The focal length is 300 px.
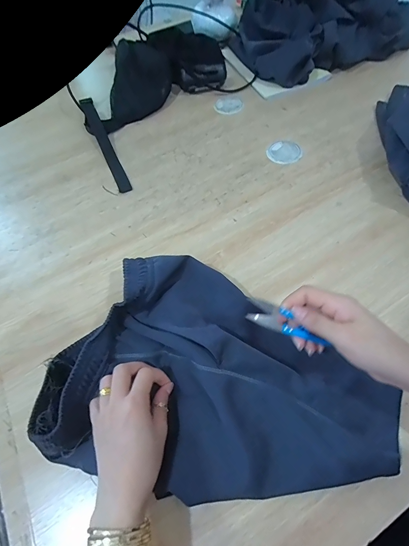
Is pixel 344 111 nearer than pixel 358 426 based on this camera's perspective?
No

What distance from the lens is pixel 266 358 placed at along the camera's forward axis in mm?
344

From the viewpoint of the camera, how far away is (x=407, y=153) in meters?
0.453

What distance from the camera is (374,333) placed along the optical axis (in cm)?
26.2

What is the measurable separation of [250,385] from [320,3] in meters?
0.817

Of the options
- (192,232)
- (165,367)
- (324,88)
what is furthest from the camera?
(324,88)

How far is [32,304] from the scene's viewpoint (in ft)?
1.471

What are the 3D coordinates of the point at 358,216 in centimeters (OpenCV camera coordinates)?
(25.5, -9.3, 48.1)

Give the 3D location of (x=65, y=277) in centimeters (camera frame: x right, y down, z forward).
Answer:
(-21.6, 0.8, 46.9)

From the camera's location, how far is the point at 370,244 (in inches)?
17.64

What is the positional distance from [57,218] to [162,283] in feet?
0.897

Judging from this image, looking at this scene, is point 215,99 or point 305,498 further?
point 215,99

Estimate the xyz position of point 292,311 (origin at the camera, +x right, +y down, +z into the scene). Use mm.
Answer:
(91, 40, 300)

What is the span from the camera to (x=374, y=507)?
28.5 cm

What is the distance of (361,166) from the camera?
0.534 meters

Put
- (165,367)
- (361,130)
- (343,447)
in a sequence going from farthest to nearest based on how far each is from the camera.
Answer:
(361,130), (165,367), (343,447)

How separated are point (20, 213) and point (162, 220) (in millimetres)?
263

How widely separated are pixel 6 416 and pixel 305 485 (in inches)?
13.93

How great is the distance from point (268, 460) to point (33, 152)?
2.309ft

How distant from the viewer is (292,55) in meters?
0.659

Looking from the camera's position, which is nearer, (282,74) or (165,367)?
(165,367)

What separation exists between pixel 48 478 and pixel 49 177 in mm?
505

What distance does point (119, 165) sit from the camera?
0.585 metres
